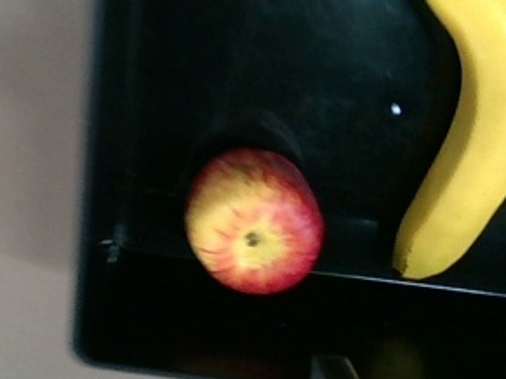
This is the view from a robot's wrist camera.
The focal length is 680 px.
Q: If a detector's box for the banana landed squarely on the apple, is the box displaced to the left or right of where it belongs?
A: left
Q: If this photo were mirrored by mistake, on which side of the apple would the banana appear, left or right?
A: left
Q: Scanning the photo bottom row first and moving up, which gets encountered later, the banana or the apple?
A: the banana
